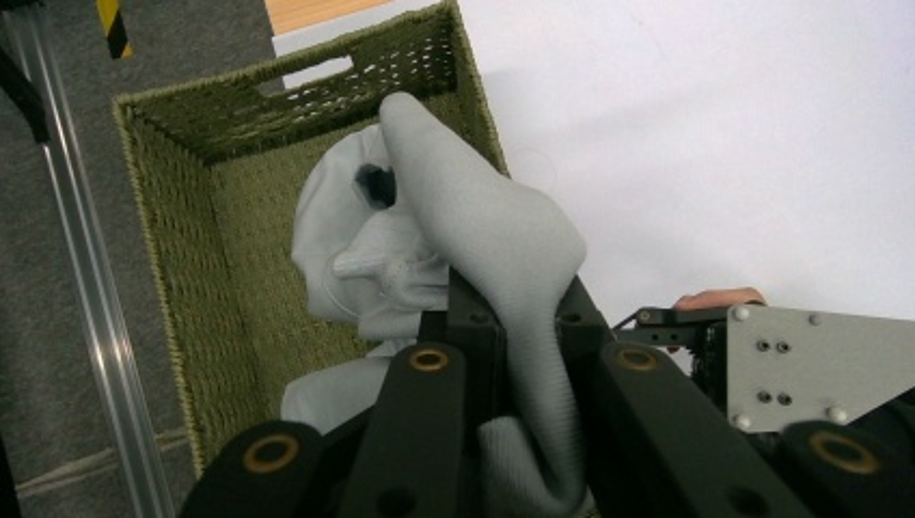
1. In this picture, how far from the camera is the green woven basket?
Around 44.0 centimeters.
